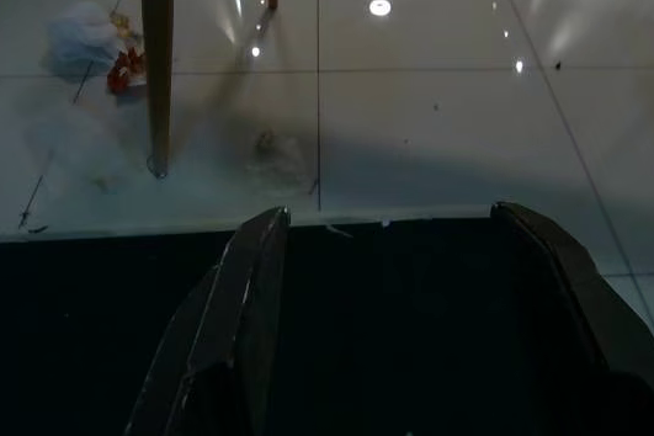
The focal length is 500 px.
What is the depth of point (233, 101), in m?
1.06
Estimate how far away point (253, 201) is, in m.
0.90
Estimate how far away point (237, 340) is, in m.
0.07
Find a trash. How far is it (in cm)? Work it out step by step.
Location: (84, 35)
Edge pixels: (85, 61), (87, 1)
Size in the image = sqrt((87 - 85)**2 + (61 - 1)**2) = 60 px
Real size ~ 14.1 cm
Depth = focal length * real size / size in the image = 500 * 14.1 / 60 = 117.5 cm
